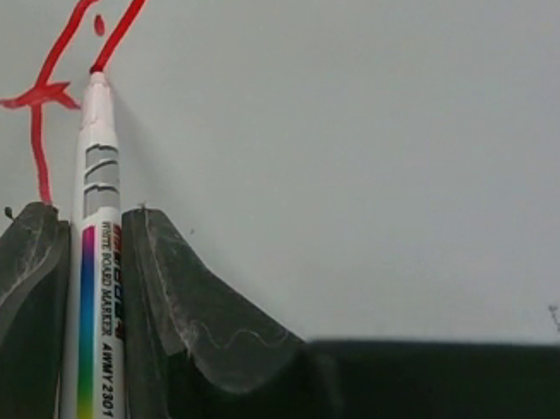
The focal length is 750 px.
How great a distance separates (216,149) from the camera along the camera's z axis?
0.206m

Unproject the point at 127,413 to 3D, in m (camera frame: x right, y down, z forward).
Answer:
(-0.022, 0.029, 0.108)

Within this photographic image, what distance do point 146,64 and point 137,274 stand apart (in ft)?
0.333

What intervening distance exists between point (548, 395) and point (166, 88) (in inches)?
6.75

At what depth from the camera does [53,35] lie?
18.9 centimetres

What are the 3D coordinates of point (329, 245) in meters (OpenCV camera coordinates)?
(0.013, 0.010, 0.220)

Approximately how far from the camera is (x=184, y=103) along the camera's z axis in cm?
19.9

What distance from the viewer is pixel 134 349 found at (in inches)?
4.39

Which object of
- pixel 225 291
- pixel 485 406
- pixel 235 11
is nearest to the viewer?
pixel 485 406

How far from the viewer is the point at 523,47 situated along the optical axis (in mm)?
197

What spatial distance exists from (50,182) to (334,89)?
8.3 cm

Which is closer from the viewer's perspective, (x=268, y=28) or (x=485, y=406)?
(x=485, y=406)

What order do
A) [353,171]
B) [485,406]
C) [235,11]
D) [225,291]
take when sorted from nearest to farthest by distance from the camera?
[485,406] → [225,291] → [235,11] → [353,171]

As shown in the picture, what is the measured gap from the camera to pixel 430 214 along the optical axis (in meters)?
0.217

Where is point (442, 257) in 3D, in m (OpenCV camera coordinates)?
(0.043, 0.013, 0.223)

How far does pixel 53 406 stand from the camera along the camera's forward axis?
98 millimetres

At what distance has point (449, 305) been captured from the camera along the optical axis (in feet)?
0.756

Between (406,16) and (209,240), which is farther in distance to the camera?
(209,240)

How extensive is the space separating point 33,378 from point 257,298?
0.486 feet

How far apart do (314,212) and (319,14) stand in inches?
2.20

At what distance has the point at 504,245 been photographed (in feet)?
0.728

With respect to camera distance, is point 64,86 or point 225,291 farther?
point 64,86

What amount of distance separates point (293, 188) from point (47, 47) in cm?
7.8
